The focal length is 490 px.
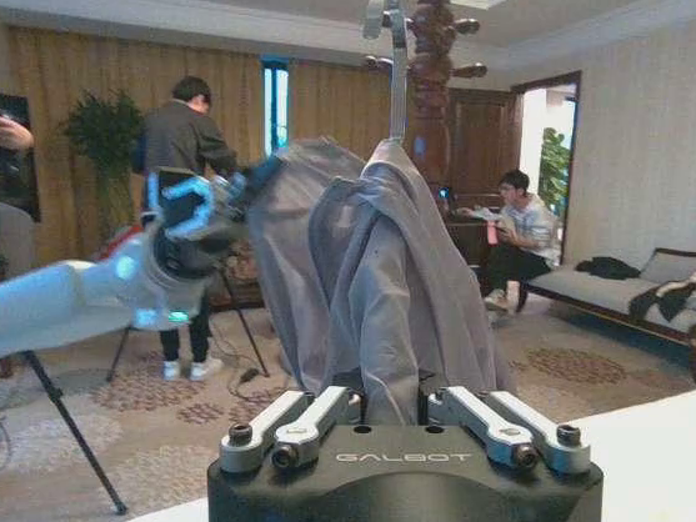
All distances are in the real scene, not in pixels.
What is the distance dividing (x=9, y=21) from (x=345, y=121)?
299.0 centimetres

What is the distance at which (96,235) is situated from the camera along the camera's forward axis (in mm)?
4451

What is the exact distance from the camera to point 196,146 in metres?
2.659

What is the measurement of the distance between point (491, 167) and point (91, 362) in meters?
4.110

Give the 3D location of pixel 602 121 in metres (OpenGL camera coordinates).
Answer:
(2.186, 1.196, -4.123)

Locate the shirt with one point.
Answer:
(381, 281)

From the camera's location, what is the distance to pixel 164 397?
247.7 centimetres

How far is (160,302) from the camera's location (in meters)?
0.484

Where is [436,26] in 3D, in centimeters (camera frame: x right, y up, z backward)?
(17.6, 46.5, -96.8)

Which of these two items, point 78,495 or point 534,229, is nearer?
point 78,495

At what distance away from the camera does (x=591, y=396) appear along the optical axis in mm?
2586

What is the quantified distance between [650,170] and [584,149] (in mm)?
685

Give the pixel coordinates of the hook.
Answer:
[399,43]

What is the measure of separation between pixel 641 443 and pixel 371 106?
4931 mm

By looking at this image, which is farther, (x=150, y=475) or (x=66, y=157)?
(x=66, y=157)

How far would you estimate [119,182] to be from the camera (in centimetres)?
429.7

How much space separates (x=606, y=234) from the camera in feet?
13.581

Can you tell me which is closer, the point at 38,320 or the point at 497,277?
the point at 38,320

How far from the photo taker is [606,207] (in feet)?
13.557
